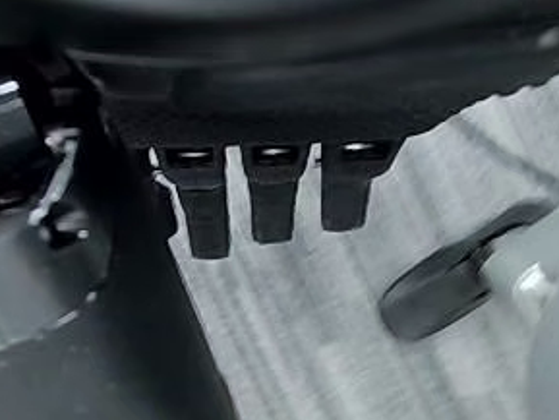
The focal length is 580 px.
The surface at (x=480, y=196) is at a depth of 62.2 cm.
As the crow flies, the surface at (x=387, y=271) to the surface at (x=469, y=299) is 8.5 cm.
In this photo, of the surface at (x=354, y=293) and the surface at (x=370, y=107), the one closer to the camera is the surface at (x=370, y=107).
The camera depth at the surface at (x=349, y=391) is 65.3 cm.
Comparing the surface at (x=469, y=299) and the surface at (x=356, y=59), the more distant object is the surface at (x=469, y=299).
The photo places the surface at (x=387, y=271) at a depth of 63.9 cm.
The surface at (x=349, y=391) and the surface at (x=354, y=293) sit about 11.5 cm from each other.
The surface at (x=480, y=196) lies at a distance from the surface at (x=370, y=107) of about 58.7 cm.
